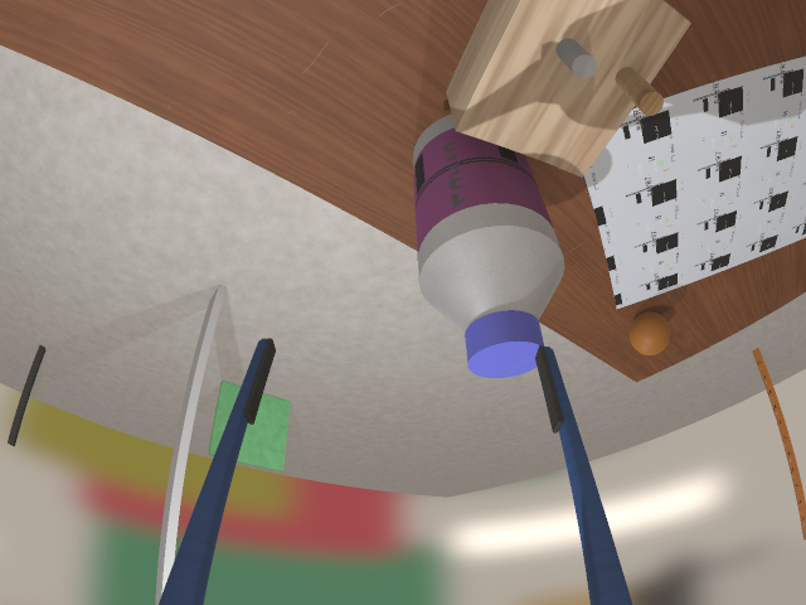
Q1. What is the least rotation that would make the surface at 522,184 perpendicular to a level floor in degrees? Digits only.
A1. 0

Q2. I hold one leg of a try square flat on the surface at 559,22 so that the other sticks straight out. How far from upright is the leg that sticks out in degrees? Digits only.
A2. 0

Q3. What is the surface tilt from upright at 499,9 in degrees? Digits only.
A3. 0

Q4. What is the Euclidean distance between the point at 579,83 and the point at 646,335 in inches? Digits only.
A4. 10.9

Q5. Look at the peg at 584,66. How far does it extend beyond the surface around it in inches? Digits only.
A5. 0.7

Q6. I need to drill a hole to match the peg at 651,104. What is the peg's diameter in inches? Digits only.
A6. 0.4

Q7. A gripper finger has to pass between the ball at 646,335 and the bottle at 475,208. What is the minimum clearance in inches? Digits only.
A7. 8.4

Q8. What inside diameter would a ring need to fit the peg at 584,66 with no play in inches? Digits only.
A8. 0.4

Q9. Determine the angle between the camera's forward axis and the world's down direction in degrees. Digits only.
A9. 54

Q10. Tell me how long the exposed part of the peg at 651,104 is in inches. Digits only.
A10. 0.9

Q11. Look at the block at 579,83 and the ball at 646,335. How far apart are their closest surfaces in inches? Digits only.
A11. 8.8

